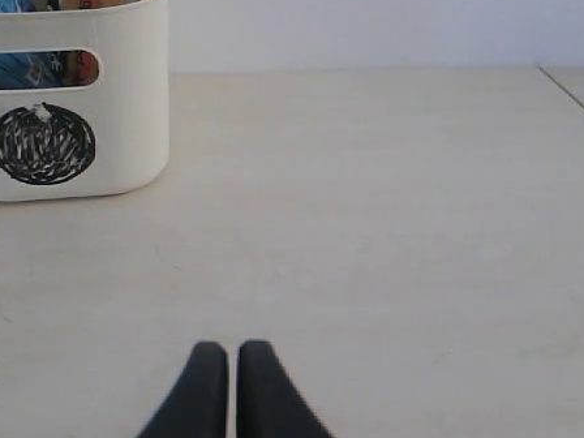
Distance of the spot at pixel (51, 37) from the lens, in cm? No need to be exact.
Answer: 38
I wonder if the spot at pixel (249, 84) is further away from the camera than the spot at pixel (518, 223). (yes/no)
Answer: yes
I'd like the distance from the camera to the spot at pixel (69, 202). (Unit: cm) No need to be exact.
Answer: 46
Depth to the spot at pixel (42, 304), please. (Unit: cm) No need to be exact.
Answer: 38
